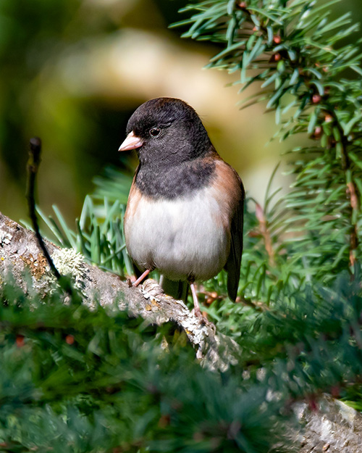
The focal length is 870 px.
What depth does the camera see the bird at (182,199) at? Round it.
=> 40 cm
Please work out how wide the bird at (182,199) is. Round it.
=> 6 cm
